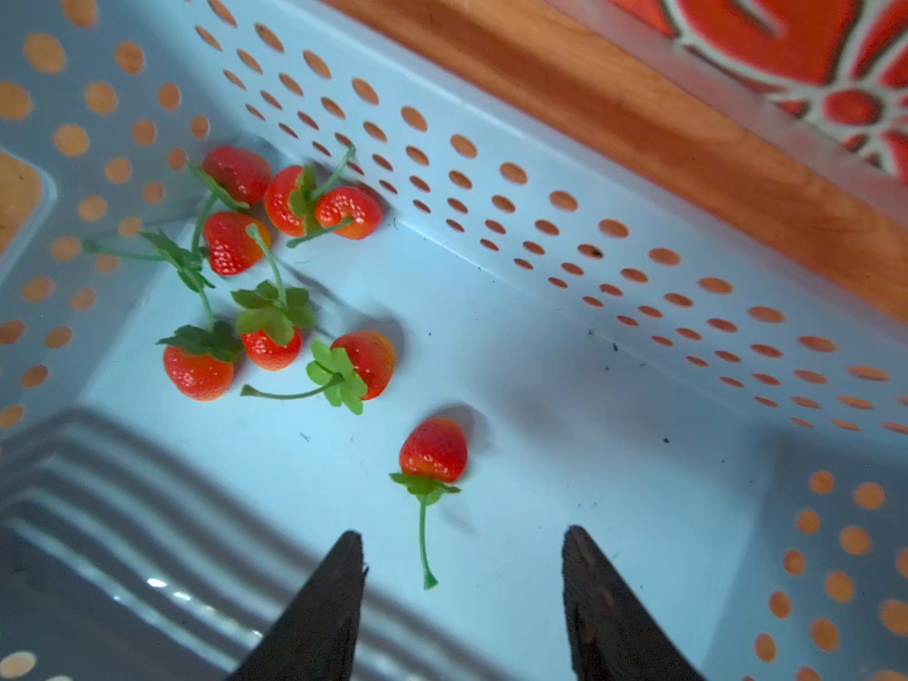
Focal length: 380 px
<question>Q: in the gripper's own frame, how should the end effector translate to align with the loose berries at <231, 247>? I need it in m.</question>
<answer>0.093 meters to the left, 0.049 meters up</answer>
<question>how much further forward from fingertips to the loose berries at <231, 247>
I need it in m.</question>
<answer>Around 0.085 meters</answer>
